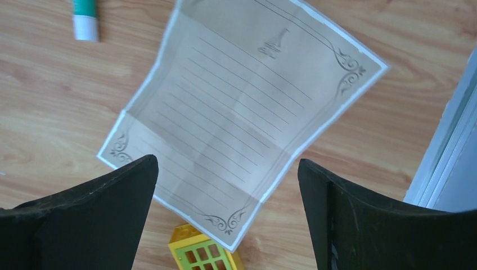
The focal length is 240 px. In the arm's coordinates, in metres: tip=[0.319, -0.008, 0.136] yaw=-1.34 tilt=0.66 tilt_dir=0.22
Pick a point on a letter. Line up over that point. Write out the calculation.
Letter: at (242, 107)
Spot straight below the gripper: (231, 126)
Offset right in the image ≈ 0.013 m
Offset up in the image ≈ 0.021 m
Image right, in the arm's axes = (cos(yaw), sin(yaw)) = (cos(-1.34), sin(-1.34)) = (0.229, -0.973)
Image up, in the arm's axes = (-sin(yaw), cos(yaw)) = (0.973, 0.229)
Move = offset right · image right + offset up · image up = 0.013 · (0.229, -0.973) + 0.021 · (0.973, 0.229) = (0.023, -0.008) m
New position = tip + move = (0.319, -0.008) + (0.023, -0.008) = (0.342, -0.016) m
Length of the move = √(0.023² + (-0.008)²) = 0.024 m
Already lined up (within 0.02 m)? 0.024 ≥ 0.02, so no
